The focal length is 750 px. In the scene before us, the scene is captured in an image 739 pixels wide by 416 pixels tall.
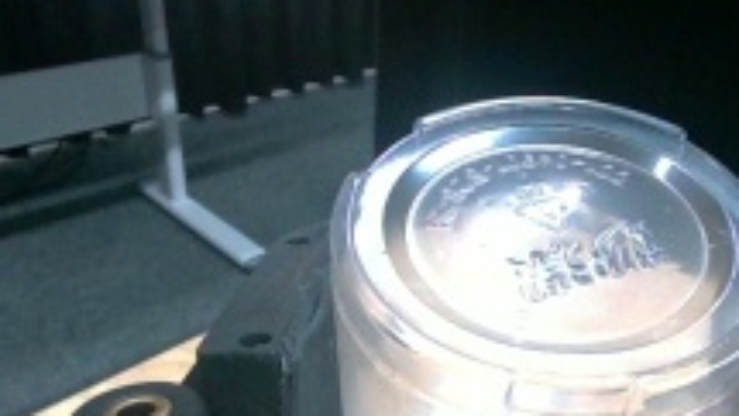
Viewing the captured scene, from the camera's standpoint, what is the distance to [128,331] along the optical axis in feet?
4.925

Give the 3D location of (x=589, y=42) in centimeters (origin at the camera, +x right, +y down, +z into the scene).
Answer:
(37.4, -28.0, 124.8)

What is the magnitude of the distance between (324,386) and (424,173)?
0.093 ft

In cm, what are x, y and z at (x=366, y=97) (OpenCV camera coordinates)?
(-0.3, -39.4, 275.5)

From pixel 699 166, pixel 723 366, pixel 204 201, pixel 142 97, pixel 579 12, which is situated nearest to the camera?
pixel 723 366

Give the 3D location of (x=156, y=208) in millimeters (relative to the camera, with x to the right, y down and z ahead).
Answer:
(-523, 4, 1955)

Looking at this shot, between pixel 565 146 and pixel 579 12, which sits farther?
pixel 579 12

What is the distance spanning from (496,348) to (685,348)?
19 millimetres

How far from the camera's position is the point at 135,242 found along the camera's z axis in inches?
71.14

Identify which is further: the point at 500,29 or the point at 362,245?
the point at 500,29

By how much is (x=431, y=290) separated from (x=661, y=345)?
2.4 centimetres

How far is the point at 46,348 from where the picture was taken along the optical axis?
4.782 feet

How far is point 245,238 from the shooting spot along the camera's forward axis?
1760 mm

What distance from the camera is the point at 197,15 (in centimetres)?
230.0

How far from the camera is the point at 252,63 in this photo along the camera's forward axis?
2.501 metres

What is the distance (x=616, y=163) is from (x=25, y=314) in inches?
64.21

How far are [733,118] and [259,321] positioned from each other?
3.734 feet

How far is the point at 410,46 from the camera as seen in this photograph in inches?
64.22

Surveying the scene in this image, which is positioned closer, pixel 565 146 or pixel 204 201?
pixel 565 146

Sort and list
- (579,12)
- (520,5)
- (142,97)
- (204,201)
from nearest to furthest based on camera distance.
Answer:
1. (579,12)
2. (520,5)
3. (142,97)
4. (204,201)

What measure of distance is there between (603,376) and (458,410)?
0.049ft

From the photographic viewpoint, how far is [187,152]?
2.252 m

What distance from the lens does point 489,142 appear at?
97 mm
